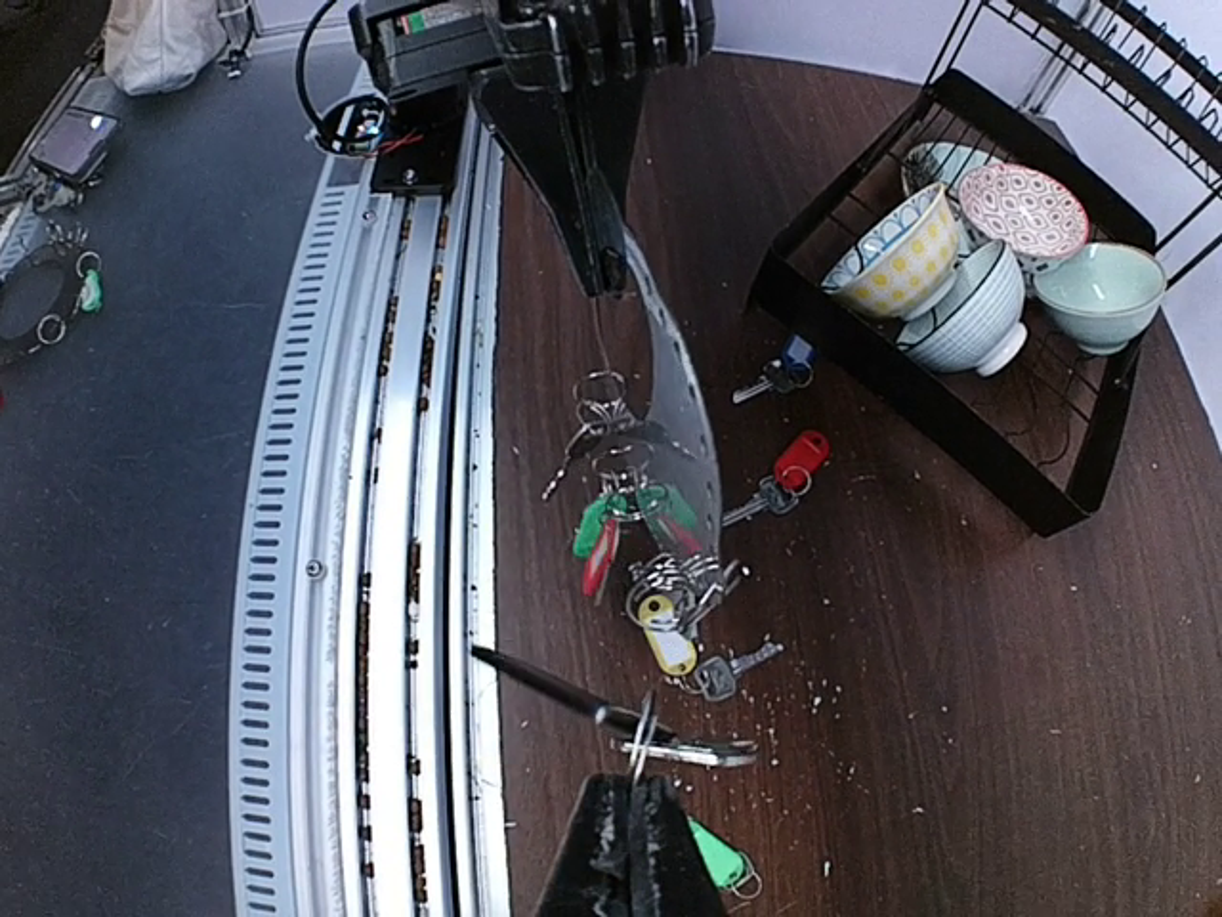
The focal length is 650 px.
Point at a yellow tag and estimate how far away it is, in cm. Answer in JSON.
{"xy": [673, 648], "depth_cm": 35.5}
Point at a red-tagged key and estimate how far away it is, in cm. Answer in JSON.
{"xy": [808, 449], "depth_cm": 41.4}
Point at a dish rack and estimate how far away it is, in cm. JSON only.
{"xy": [1037, 430], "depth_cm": 43.3}
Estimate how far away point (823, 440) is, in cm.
41.8
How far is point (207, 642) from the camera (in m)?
0.325
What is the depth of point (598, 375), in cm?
42.1
